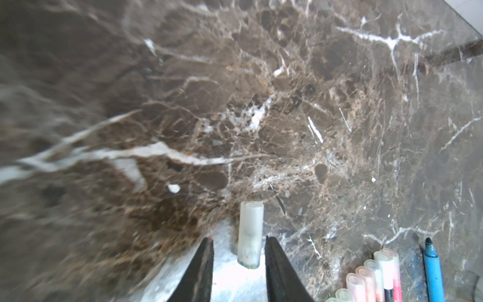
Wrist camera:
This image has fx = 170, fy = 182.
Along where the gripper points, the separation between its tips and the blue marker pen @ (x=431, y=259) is 8.6 centimeters.
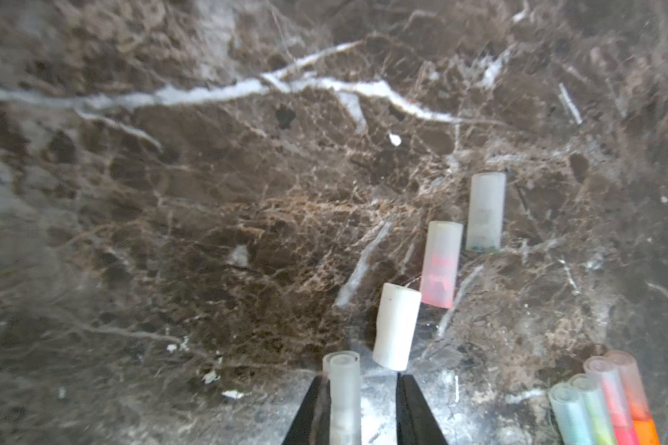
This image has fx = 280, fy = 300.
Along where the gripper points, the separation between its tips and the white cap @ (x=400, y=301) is 2.8 centimeters.
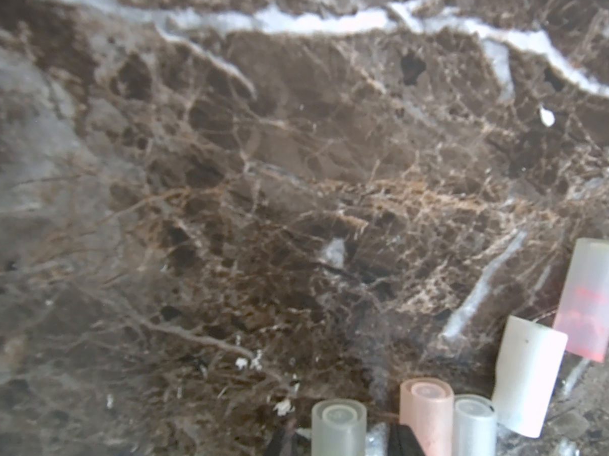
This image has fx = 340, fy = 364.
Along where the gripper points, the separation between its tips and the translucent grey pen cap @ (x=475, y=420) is 0.6 centimeters.
